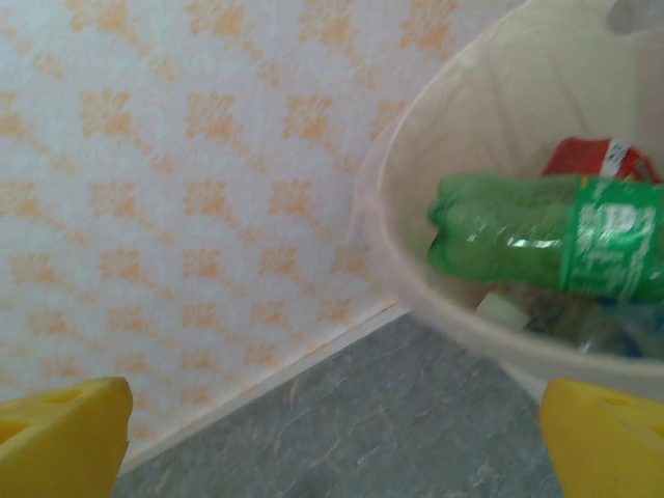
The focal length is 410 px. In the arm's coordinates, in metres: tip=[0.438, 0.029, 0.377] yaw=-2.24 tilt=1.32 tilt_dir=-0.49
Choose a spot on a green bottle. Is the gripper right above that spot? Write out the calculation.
Green bottle: at (571, 233)
Going straight down, the gripper lands: below the picture
Gap right in the picture ≈ 0.068 m
Gap up in the picture ≈ 0.098 m
Picture right, in the arm's axes = (cos(yaw), sin(yaw)) = (cos(-2.24), sin(-2.24)) = (-0.620, -0.784)
Picture up, in the arm's axes = (-sin(yaw), cos(yaw)) = (0.784, -0.620)
Move = gap right × picture right + gap up × picture up = 0.068 × (-0.620, -0.784) + 0.098 × (0.784, -0.620) = (0.035, -0.114) m
Target = tip + move = (0.438, 0.029) + (0.035, -0.114) = (0.473, -0.085) m
Distance to move = √(0.035² + (-0.114)²) = 0.119 m
Lined up (within 0.02 m)? 0.119 ≥ 0.02, so no
